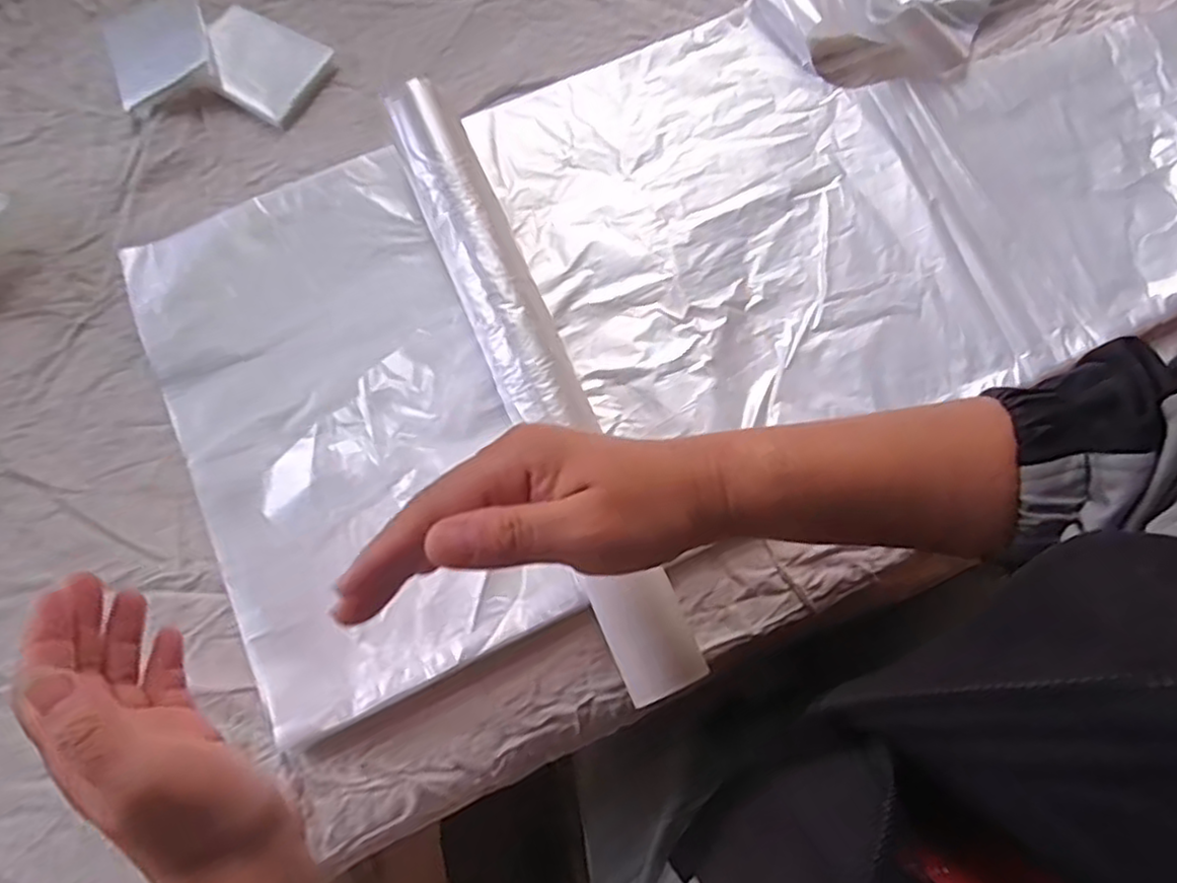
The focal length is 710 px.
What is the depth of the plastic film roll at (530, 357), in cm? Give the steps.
Endpoints: (403, 83), (673, 694)
True size ~ 36.5 cm
Size in the image = sqrt((673 - 403)**2 + (694 - 83)**2) = 668 px
Distance from the camera = focal length * true size / size in the image = 710 * 36.5 / 668 = 38.8 cm
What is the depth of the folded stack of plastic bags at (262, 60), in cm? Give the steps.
Endpoints: (208, 24), (323, 81)
True size ~ 8.5 cm
Size in the image = sqrt((323 - 208)**2 + (81 - 24)**2) = 128 px
Distance from the camera = focal length * true size / size in the image = 710 * 8.5 / 128 = 47.1 cm
